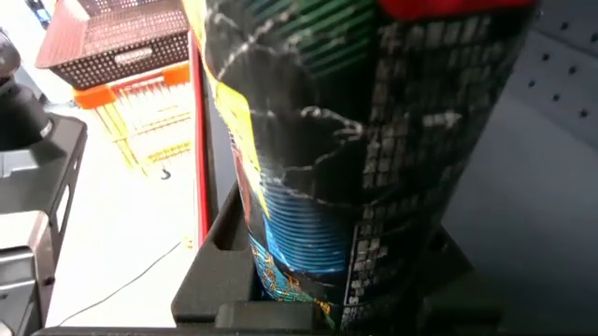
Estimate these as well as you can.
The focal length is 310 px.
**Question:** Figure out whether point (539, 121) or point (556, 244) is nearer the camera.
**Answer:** point (556, 244)

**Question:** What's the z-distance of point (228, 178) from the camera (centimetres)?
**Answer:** 27.6 cm

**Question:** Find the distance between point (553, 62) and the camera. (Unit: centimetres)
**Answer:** 23.4 cm

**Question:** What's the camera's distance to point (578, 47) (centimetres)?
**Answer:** 21.5 cm

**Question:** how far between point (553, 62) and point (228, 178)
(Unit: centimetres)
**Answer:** 27.8 cm

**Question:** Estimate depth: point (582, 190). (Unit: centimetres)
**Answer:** 23.1 cm

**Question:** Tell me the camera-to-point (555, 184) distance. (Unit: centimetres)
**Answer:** 24.6 cm

